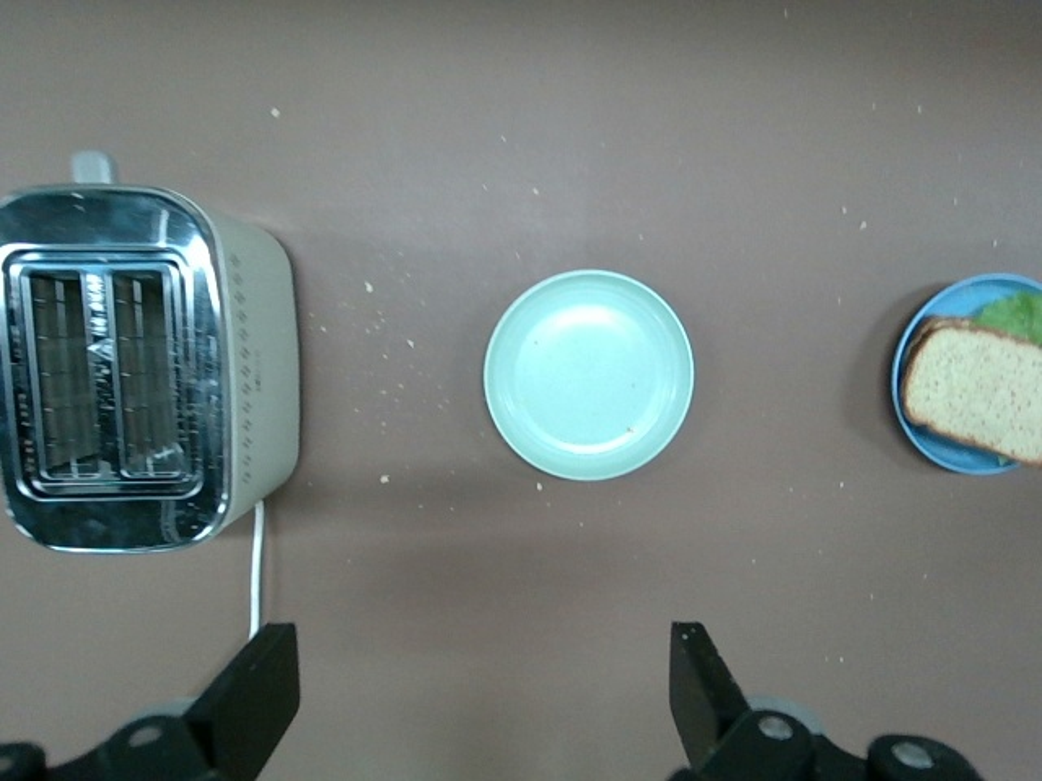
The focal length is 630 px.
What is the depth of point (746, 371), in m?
0.628
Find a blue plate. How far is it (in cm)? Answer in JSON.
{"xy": [954, 454], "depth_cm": 63.3}
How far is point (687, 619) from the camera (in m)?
0.651
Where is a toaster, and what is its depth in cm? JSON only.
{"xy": [139, 391], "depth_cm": 44.0}
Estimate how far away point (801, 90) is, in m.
0.601
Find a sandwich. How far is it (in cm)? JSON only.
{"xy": [977, 391], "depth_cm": 59.4}
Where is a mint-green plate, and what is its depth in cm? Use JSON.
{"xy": [588, 373], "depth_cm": 61.5}
